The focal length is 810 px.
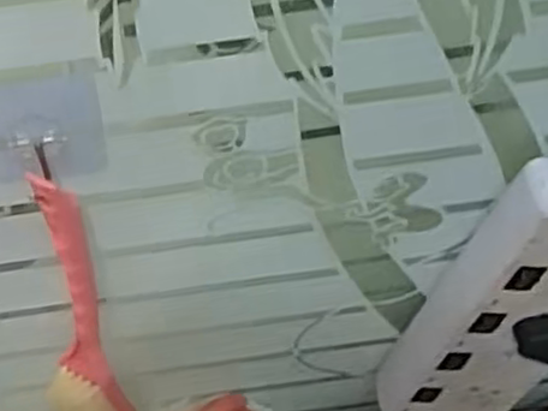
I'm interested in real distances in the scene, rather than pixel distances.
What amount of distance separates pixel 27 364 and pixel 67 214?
15.8 centimetres

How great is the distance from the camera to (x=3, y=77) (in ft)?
0.975

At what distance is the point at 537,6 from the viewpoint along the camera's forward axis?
323 millimetres

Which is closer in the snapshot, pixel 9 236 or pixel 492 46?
pixel 492 46

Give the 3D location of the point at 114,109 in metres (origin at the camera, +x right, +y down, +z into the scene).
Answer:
(-0.064, -0.038, 0.321)

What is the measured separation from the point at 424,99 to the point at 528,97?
0.048 m

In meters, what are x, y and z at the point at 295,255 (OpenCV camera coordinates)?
(0.011, 0.026, 0.427)

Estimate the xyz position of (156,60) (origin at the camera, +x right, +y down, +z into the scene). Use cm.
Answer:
(-4.5, -5.5, 30.7)

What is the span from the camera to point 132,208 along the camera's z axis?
1.215ft

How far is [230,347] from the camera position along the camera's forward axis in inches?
19.43

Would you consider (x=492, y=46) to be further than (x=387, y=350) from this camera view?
No

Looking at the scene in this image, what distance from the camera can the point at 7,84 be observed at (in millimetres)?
300

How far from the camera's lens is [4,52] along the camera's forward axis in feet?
0.946

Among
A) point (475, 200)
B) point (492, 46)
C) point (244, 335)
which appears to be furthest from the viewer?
point (244, 335)

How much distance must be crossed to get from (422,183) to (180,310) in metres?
0.148

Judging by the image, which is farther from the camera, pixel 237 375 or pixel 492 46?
pixel 237 375

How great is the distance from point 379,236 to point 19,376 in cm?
23.0

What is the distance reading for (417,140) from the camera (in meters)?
0.372

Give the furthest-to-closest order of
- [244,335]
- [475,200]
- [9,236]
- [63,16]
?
[244,335] > [475,200] > [9,236] > [63,16]

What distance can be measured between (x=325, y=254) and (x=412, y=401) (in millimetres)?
139

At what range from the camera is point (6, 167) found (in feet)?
1.092

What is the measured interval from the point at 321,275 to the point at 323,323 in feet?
0.179

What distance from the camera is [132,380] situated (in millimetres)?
491
